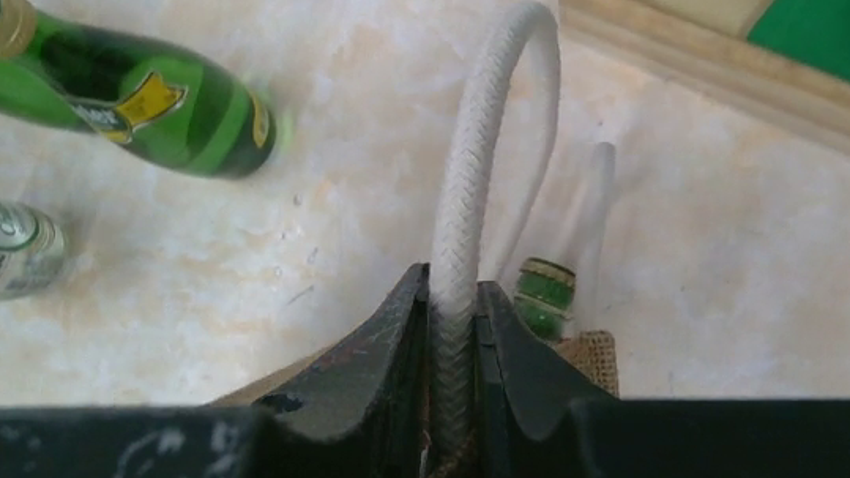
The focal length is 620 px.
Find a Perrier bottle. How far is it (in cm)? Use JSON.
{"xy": [152, 97], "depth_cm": 29.8}
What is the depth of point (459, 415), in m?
0.12
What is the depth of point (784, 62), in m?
0.30
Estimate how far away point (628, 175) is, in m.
0.36
